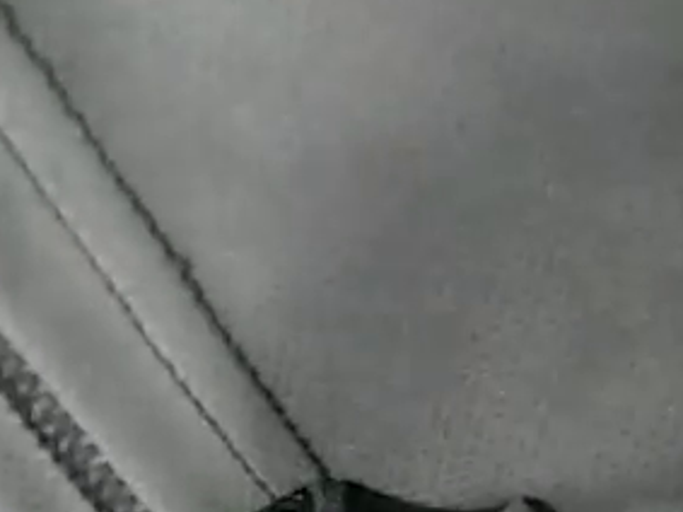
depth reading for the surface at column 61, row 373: 11.5 cm
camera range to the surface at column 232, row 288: 11.2 cm
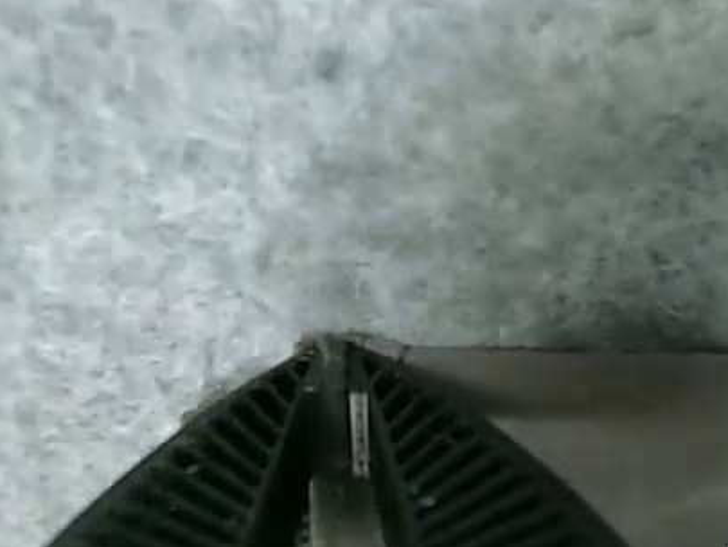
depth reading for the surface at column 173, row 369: 12.2 cm
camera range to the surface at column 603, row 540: 8.6 cm
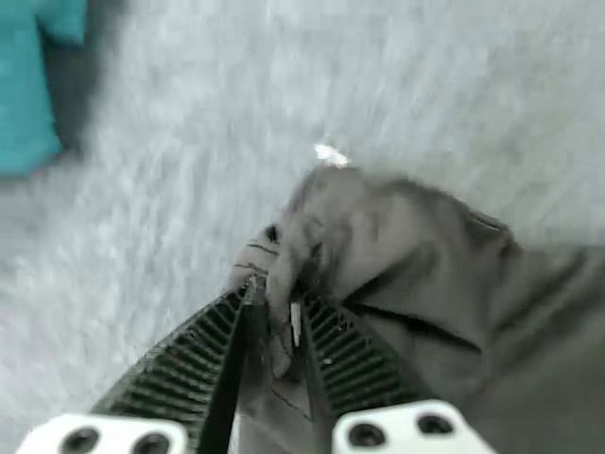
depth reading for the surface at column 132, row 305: 16.4 cm
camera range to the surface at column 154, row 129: 16.3 cm
